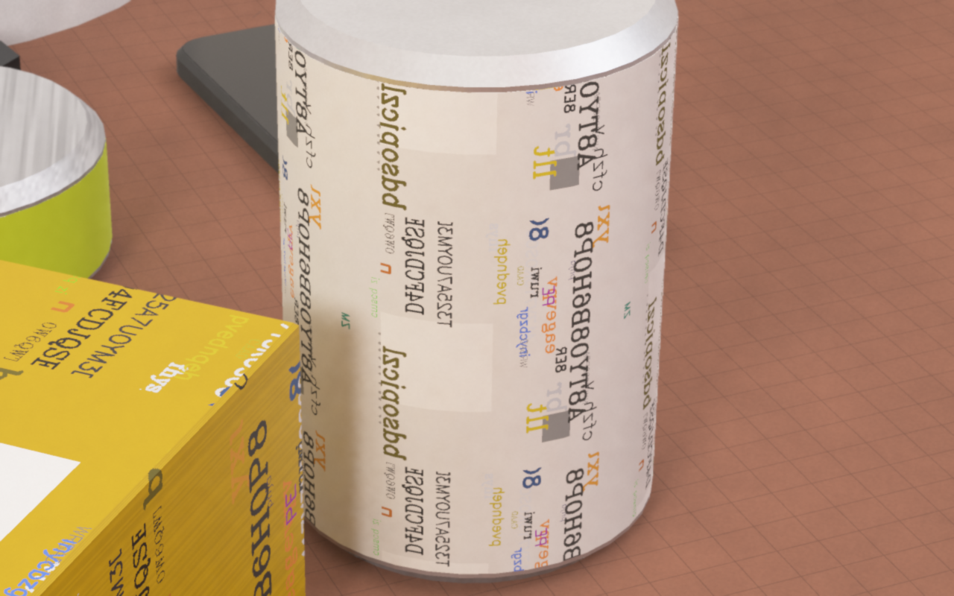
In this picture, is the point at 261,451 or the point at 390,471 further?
the point at 390,471

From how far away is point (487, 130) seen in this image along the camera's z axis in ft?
1.44

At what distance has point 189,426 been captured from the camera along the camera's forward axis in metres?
0.40

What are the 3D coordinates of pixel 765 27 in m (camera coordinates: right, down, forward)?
(0.084, -0.078, 0.734)

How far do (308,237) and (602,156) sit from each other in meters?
0.06

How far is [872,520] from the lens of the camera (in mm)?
509

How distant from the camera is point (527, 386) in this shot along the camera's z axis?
1.520 feet

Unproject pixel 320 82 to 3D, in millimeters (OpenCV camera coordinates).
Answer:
(-28, -38, 446)

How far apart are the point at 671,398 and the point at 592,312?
0.301 feet

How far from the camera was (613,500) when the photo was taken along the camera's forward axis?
1.603 ft

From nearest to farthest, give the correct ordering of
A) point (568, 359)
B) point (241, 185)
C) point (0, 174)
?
point (568, 359) → point (0, 174) → point (241, 185)

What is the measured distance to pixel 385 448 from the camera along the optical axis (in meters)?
0.47

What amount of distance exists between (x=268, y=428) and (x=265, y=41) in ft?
0.94

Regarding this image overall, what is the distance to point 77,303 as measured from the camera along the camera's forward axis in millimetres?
438

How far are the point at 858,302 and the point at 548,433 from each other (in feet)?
0.47

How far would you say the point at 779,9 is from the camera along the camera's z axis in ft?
2.45

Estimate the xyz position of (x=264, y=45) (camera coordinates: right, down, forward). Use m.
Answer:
(-0.059, -0.070, 0.697)

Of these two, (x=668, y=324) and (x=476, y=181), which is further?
(x=668, y=324)

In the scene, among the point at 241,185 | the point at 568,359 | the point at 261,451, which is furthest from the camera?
the point at 241,185

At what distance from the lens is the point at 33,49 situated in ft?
2.34

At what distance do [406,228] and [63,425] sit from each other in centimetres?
7.8

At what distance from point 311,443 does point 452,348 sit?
0.144 feet
